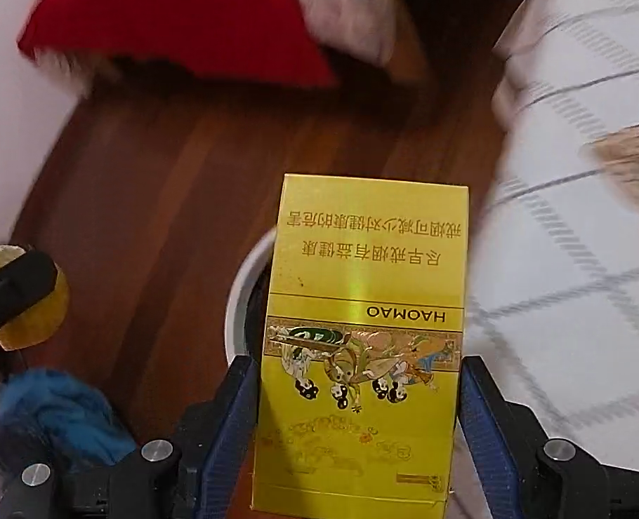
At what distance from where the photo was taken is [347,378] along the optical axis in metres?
0.109

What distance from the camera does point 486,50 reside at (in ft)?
2.496

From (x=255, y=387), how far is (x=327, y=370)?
0.064 feet

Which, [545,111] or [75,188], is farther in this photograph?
[75,188]

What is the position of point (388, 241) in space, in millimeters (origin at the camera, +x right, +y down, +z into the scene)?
(18, -5, 115)

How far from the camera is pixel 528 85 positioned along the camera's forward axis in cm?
22.4

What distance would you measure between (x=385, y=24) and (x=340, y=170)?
0.308m

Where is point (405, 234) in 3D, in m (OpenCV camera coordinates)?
(0.023, -0.007, 0.115)

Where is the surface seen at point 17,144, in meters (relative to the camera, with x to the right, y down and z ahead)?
(-1.251, -0.461, 1.413)

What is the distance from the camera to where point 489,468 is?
0.258ft

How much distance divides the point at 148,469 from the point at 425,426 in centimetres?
6.8

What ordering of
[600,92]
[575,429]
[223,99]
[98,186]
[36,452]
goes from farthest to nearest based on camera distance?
[98,186] → [223,99] → [36,452] → [600,92] → [575,429]

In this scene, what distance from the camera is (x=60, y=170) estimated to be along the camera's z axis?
1515 millimetres

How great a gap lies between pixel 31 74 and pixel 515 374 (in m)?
1.908

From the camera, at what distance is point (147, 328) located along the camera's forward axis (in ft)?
3.083

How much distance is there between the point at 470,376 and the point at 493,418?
0.70 inches

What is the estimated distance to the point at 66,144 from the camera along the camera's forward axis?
60.39 inches

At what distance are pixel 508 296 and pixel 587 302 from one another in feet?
0.123

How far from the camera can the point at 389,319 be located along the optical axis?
0.362ft

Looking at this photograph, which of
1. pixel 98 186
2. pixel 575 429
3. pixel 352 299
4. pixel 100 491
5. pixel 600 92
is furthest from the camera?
pixel 98 186

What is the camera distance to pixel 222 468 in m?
0.079

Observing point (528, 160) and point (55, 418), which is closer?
point (528, 160)

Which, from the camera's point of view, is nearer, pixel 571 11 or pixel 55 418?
pixel 571 11
